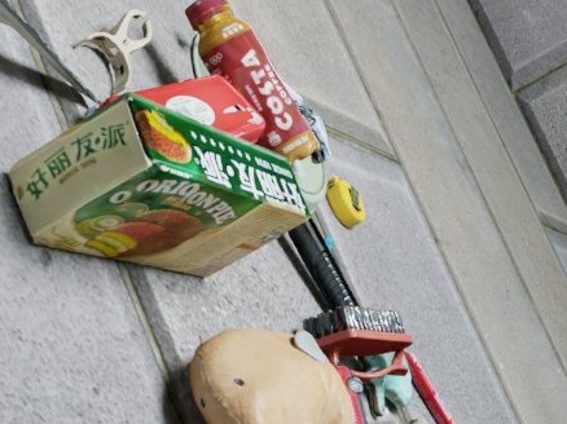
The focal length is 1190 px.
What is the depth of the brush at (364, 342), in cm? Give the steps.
Opposite edges: (302, 326), (412, 341)
Actual size parallel to the image plane ≈ 11.0 cm
Size in pixels = √((412 - 302)² + (341 - 326)²) = 111 px
Depth = focal length × actual size / size in pixels = 1190 × 11.0 / 111 = 117.9 cm
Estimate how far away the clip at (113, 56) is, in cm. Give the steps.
Opposite edges: (76, 48), (137, 9)
Actual size parallel to the image plane ≈ 6.4 cm
Size in pixels = √((137 - 76)² + (48 - 9)²) = 72 px
Depth = focal length × actual size / size in pixels = 1190 × 6.4 / 72 = 105.8 cm
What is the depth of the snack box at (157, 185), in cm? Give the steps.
Opposite edges: (16, 162), (308, 219)
Actual size parallel to the image plane ≈ 22.6 cm
Size in pixels = √((308 - 16)² + (219 - 162)²) = 298 px
Depth = focal length × actual size / size in pixels = 1190 × 22.6 / 298 = 90.2 cm
